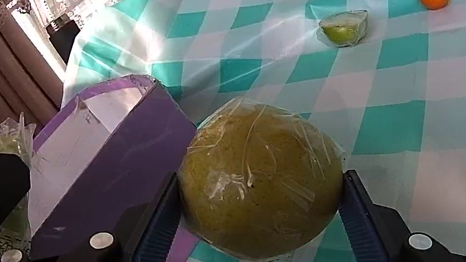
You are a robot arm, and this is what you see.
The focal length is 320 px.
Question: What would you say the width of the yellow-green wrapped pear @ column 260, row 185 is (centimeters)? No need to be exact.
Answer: 6

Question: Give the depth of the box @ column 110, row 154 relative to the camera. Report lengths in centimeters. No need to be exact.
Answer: 19

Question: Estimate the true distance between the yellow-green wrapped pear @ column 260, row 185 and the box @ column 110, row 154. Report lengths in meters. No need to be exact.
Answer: 0.14

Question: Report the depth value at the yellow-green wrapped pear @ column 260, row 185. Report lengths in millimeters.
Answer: 97

